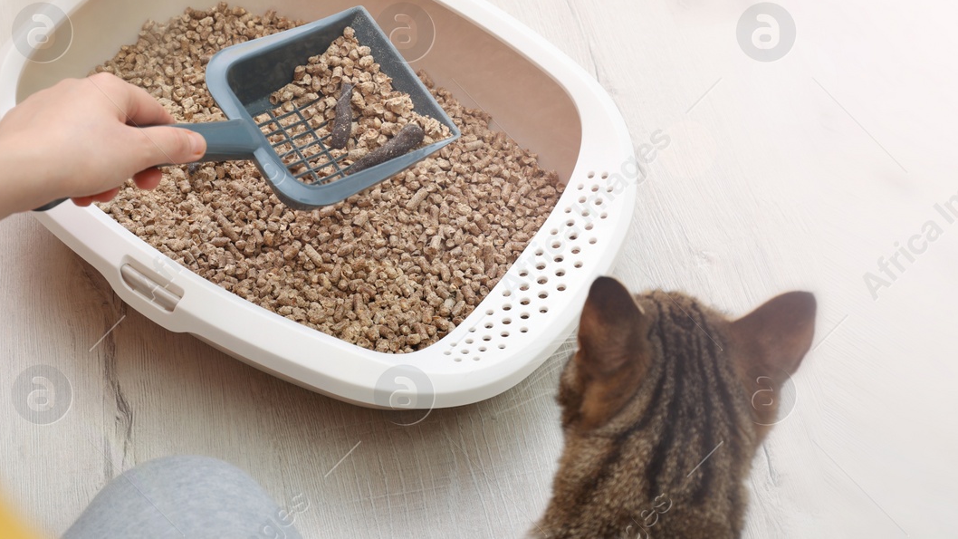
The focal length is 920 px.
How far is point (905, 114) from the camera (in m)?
0.727
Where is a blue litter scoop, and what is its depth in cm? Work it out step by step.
Position in the image: (288, 120)
Opposite edges: (39, 210), (438, 103)
Size in the image = √((438 - 39)² + (210 - 103)²) = 413 px
Real size ≈ 28.1 cm
Distance from the camera = focal length × real size / size in the image = 920 × 28.1 / 413 = 62.6 cm
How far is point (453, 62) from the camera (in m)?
0.668
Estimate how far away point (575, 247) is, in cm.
58.1
